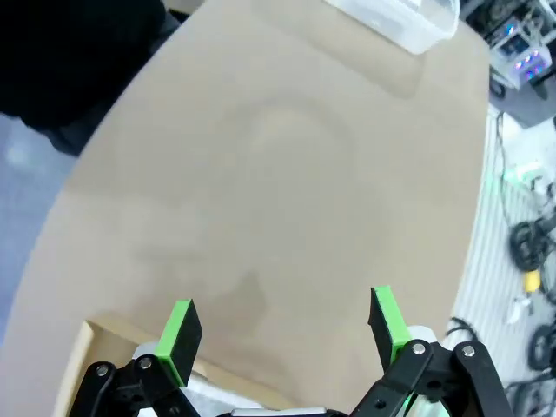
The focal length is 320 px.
Q: Depth comparison between pixel <461, 99> and pixel <327, 405>: which is farther? Answer in a sentence.
A: When pixel <461, 99> and pixel <327, 405> are compared by camera distance, the farther is pixel <461, 99>.
Q: Which one's further back, pixel <482, 331> or pixel <239, 340>? Answer in a sentence.
A: Given pixel <482, 331> and pixel <239, 340>, the farther one from the lens is pixel <482, 331>.
Q: Camera distance of pixel <289, 13>? A rough figure will do. Answer in a sentence.
A: Seen from the camera, pixel <289, 13> lies at a depth of 0.49 meters.
Q: How far off is pixel <344, 200> from whoever took this picture? A rough figure will do. Answer in a sentence.
A: Relative to the camera, pixel <344, 200> sits at a depth of 0.44 meters.
Q: Give the depth of pixel <52, 261> relative to the camera. A rough figure will do. Answer in a sentence.
A: As far as I can tell, pixel <52, 261> is 0.33 meters from the camera.
Q: So how far is pixel <52, 261> from pixel <327, 405>? A rough figure will do. Answer in a sentence.
A: From pixel <52, 261> to pixel <327, 405> it is 0.41 meters.
